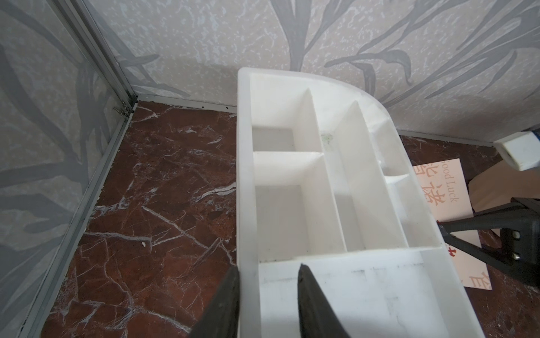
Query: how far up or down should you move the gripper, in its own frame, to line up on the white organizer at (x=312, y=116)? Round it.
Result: up 5 cm
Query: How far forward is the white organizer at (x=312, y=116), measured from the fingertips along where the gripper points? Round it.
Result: 11 cm
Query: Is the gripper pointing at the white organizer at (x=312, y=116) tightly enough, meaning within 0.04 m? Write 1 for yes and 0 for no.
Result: 0
